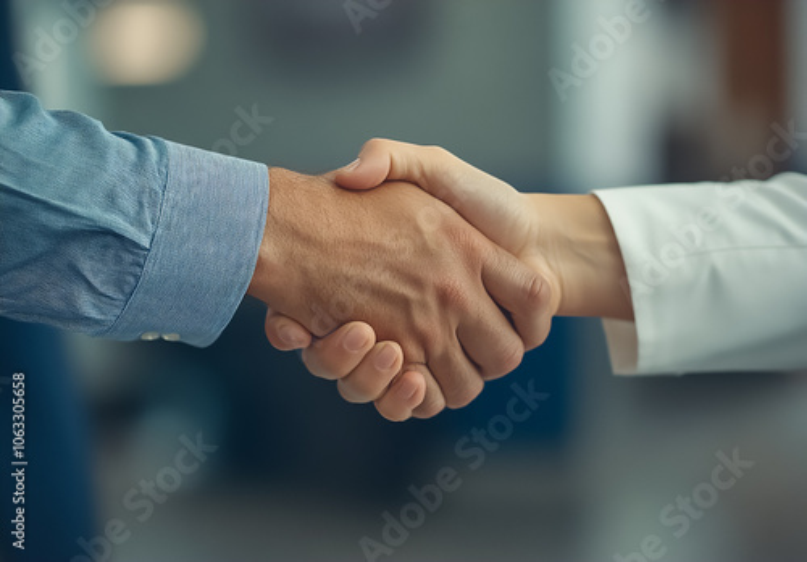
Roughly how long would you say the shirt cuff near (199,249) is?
It's 9.2 centimetres long.
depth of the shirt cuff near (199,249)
It's roughly 52.9 centimetres from the lens.
